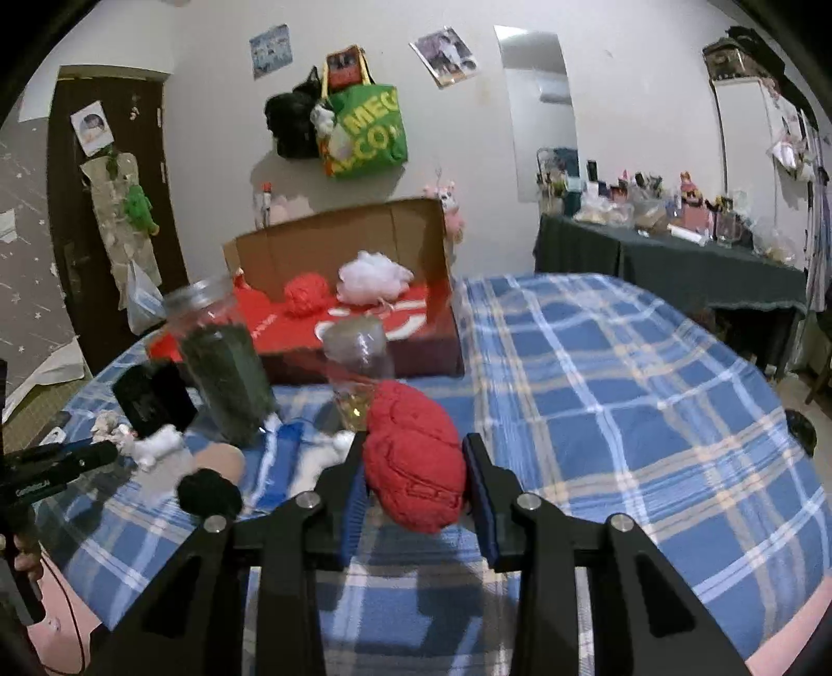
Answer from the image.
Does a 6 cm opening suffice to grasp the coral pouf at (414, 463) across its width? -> yes
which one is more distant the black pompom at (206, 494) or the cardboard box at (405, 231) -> the cardboard box
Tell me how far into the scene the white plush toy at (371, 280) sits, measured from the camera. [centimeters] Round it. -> ~40 cm
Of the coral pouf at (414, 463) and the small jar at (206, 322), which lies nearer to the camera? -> the coral pouf
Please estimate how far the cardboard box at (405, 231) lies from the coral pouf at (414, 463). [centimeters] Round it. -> ~42 cm
